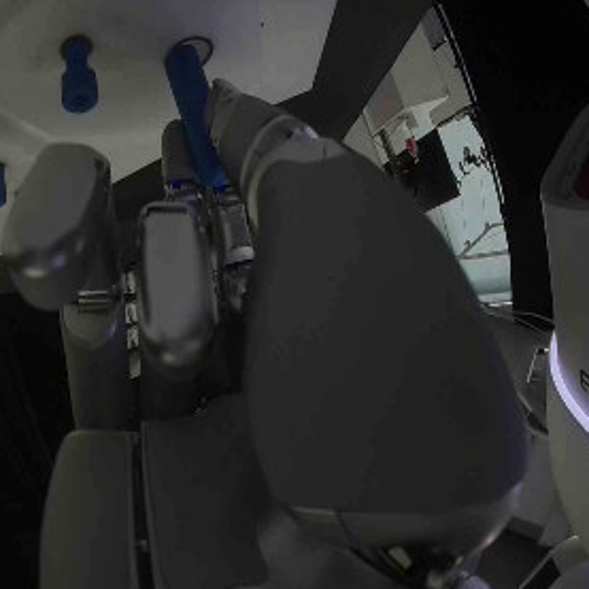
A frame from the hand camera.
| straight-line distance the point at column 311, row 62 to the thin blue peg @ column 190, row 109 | 10 centimetres. |
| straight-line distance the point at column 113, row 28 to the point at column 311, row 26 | 10 centimetres. |
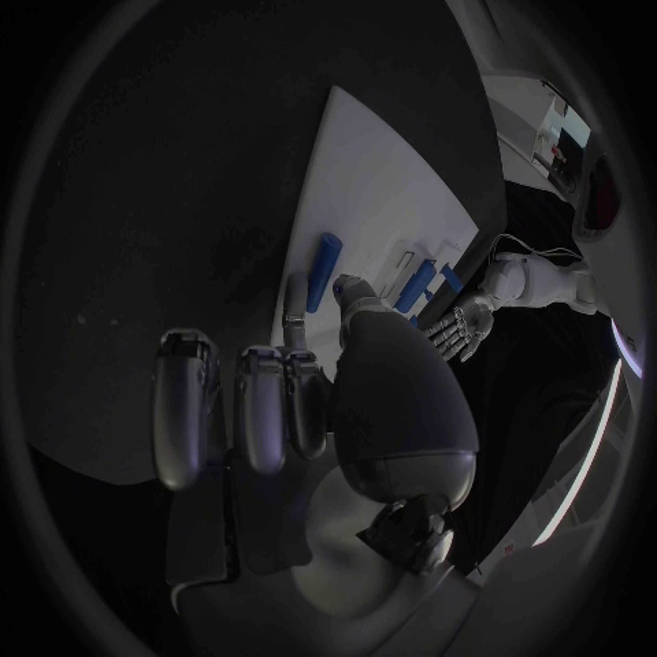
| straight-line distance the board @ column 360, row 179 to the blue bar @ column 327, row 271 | 5 centimetres. |
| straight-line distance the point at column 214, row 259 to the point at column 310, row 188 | 6 centimetres. |
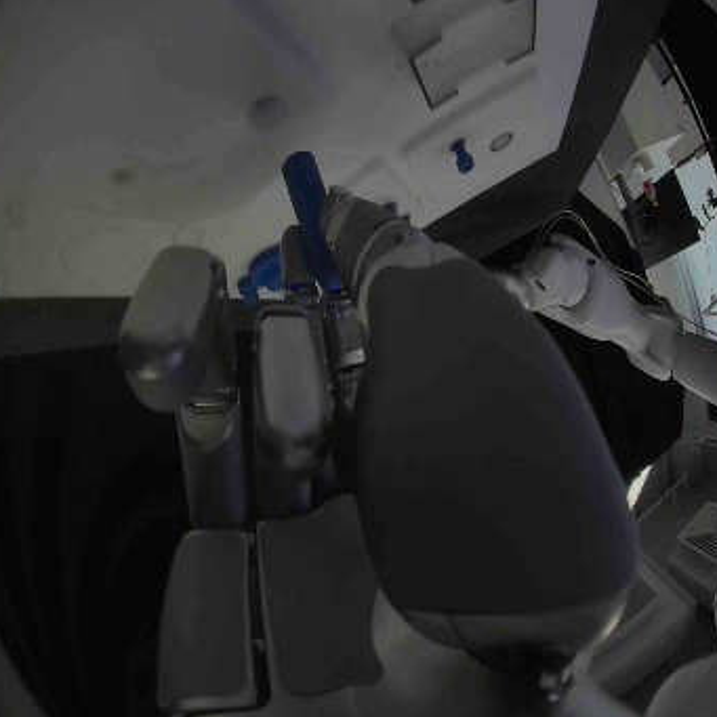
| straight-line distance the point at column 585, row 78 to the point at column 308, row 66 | 23 centimetres. |
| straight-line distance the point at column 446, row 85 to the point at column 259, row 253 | 18 centimetres. |
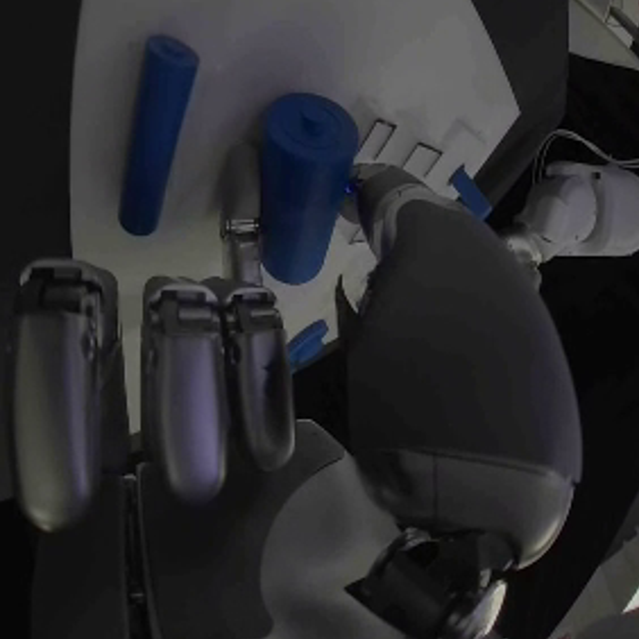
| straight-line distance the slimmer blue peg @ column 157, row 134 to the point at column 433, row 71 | 14 centimetres. |
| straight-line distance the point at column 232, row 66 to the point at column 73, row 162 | 5 centimetres. |
